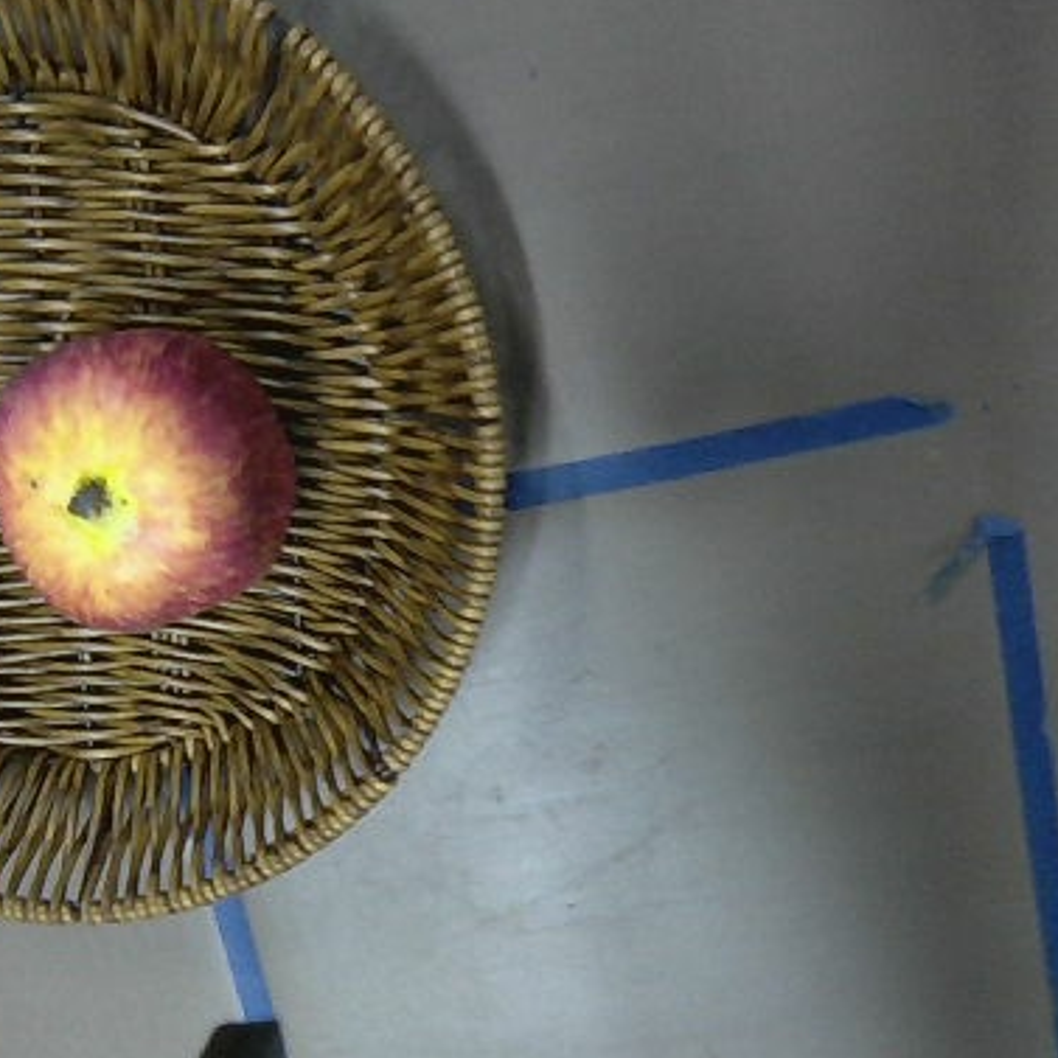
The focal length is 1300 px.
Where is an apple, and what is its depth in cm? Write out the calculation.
Position in the image: (138, 453)
Edge pixels: (0, 526), (279, 424)
Span in the image = sqrt((279 - 0)^2 + (526 - 424)^2) = 297 px
Physical span ≈ 6.7 cm
Depth = focal length * physical span / span in the image = 1300 * 6.7 / 297 = 29.3 cm
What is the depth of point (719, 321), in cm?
33.8
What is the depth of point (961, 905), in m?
0.373
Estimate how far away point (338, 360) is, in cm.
34.3
